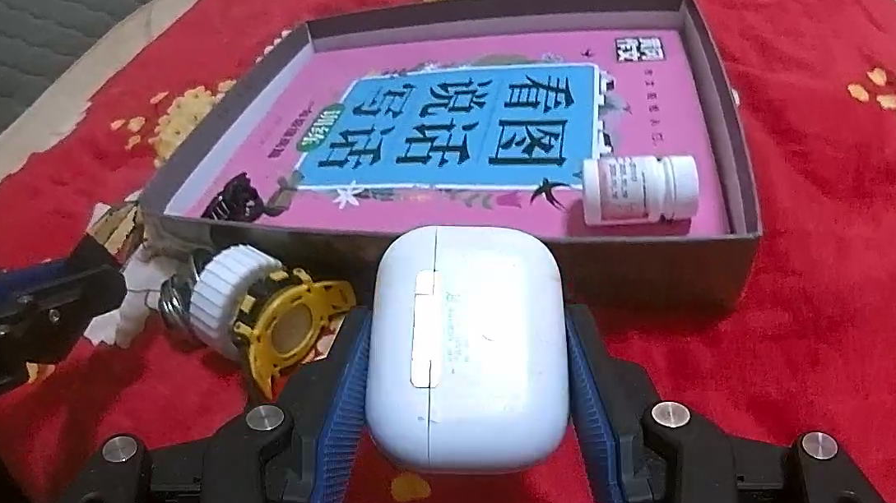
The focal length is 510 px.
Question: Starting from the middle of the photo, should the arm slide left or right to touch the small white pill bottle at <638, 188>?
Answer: Right.

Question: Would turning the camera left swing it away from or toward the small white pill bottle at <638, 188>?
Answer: Away from.

